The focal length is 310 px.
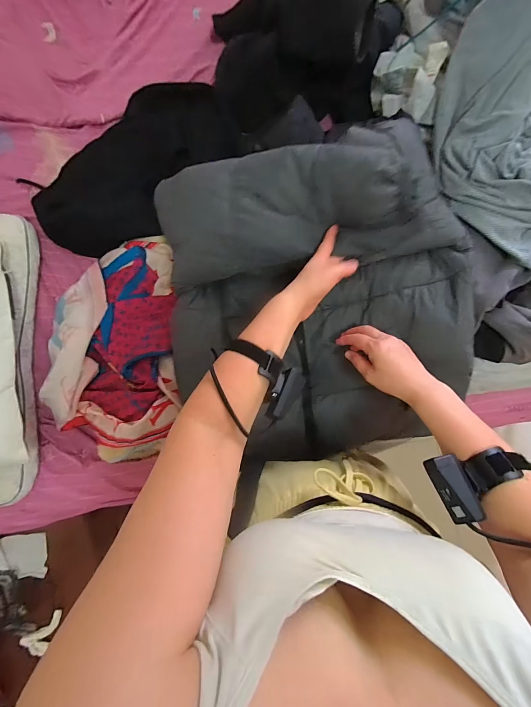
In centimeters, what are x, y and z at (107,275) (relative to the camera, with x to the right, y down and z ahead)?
(-33.5, -16.6, 66.3)

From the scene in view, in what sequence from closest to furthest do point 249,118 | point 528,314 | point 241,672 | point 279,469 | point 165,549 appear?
point 241,672 < point 165,549 < point 279,469 < point 528,314 < point 249,118

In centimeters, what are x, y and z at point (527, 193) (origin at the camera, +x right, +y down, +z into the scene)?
(37.7, -23.0, 44.9)

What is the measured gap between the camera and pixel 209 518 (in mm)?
257

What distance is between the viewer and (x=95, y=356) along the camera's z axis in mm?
607

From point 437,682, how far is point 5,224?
91.8cm

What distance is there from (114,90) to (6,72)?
0.821 ft

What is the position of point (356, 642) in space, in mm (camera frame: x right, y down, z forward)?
(61, 195, 211)

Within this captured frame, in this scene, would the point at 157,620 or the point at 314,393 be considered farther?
the point at 314,393

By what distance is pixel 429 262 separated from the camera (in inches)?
19.13

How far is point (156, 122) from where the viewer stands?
0.64 m

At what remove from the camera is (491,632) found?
0.630 ft

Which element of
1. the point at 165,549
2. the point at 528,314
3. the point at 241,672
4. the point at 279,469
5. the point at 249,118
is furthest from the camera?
the point at 249,118

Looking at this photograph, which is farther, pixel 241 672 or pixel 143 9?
pixel 143 9

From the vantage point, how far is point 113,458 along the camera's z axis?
621 millimetres

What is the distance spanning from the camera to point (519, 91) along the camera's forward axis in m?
0.43

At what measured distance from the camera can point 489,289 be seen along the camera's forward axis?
48.0cm

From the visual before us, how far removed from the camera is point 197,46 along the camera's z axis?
0.68m

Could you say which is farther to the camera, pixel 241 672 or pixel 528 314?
pixel 528 314

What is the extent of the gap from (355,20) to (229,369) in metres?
0.63

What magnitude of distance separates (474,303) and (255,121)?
1.865ft

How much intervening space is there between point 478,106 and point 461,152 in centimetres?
6.5

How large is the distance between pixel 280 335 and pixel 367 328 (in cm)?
15.7
